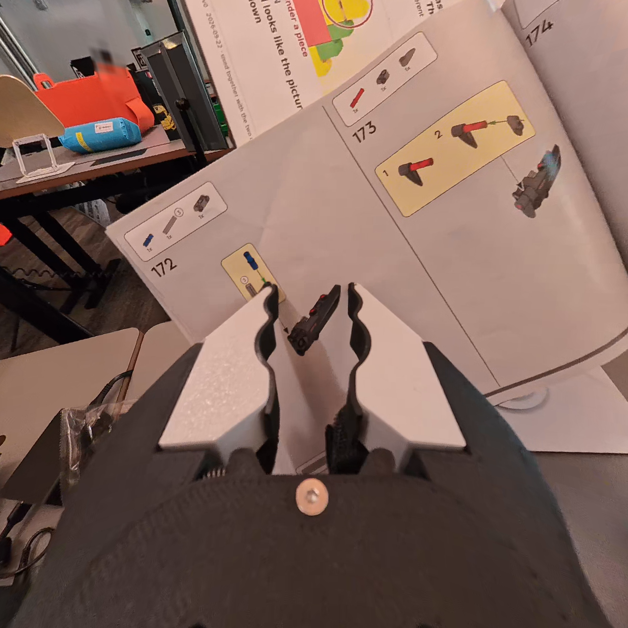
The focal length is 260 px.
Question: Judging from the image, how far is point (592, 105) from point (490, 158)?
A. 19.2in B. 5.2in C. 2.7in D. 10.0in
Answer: C

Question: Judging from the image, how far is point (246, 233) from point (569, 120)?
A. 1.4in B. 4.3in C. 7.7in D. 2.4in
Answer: C

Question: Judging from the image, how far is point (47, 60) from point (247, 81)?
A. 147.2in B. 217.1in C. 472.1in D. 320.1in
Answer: D

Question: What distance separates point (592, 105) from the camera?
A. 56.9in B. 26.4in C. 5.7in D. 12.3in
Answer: C

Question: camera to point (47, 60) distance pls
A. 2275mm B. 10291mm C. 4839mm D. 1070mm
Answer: C

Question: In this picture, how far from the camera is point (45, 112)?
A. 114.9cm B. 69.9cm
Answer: A

